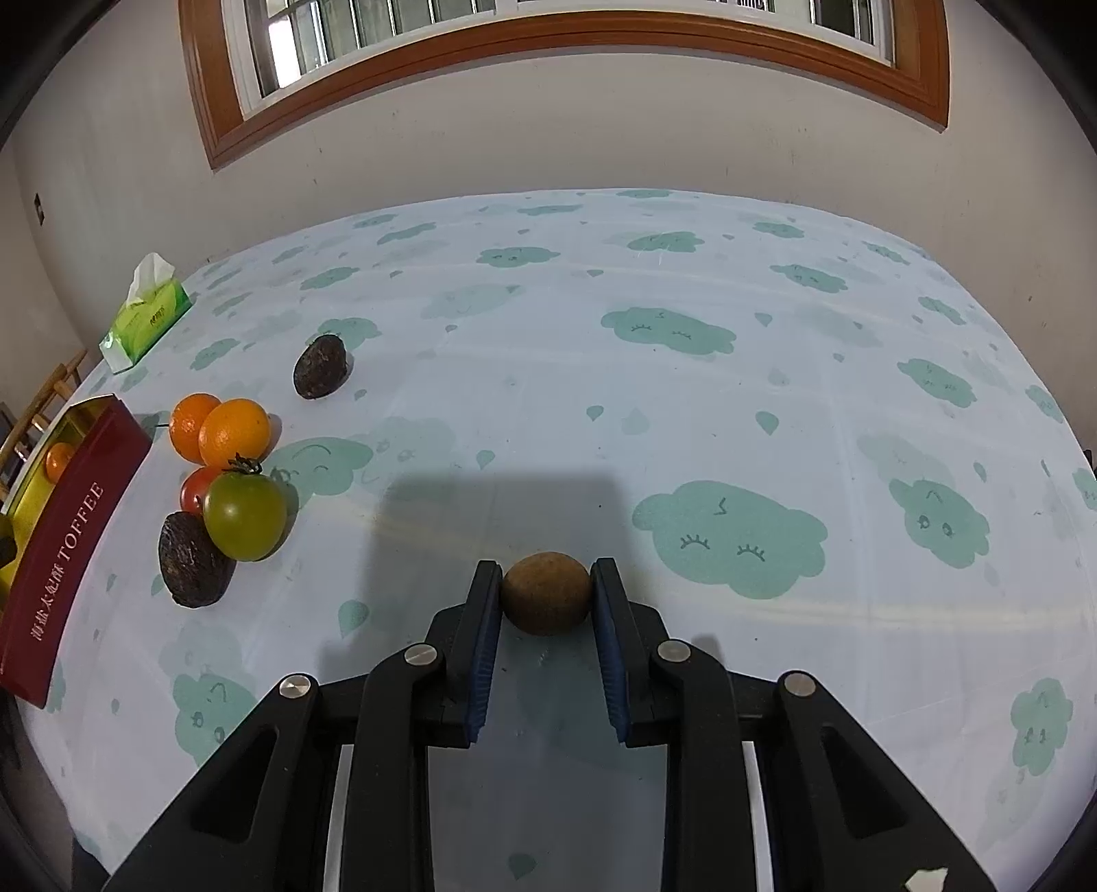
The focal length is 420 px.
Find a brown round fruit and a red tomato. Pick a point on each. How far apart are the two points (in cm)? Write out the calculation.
Brown round fruit: pixel (546, 589), depth: about 10.8 cm
Red tomato: pixel (192, 493), depth: about 13.8 cm
Gap in the image plane: about 15.8 cm
Depth gap = 13.8 - 10.8 = 3.0 cm
Straight-line distance = sqrt(gap in the image plane^2 + depth gap^2) = sqrt(15.8^2 + 3.0^2) = 16.1 cm
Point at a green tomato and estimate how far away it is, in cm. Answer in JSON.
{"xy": [245, 506], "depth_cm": 12.9}
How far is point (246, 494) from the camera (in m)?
0.130
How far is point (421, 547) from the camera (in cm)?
14.3
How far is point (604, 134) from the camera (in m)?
0.515
